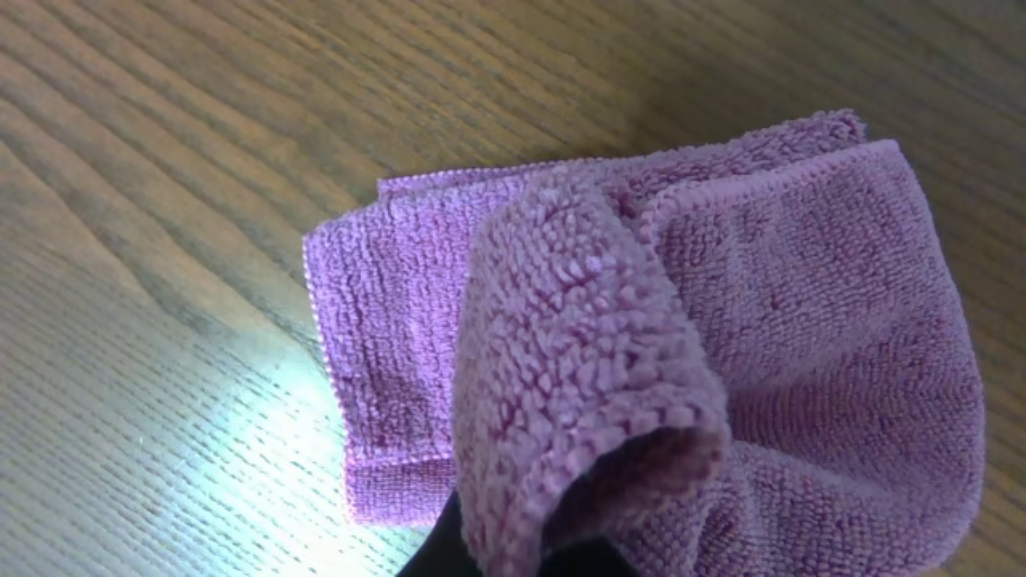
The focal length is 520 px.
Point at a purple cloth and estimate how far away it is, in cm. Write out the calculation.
Pixel: (746, 247)
Endpoints: (346, 424), (966, 328)
Apparent size = sqrt((966 - 346)^2 + (424 - 328)^2) = 627 px
True size: about 16.6 cm
Distance = focal length * true size / apparent size = 520 * 16.6 / 627 = 13.8 cm
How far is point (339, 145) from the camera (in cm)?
16.8
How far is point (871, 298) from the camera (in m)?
0.130
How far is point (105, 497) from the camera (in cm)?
17.0
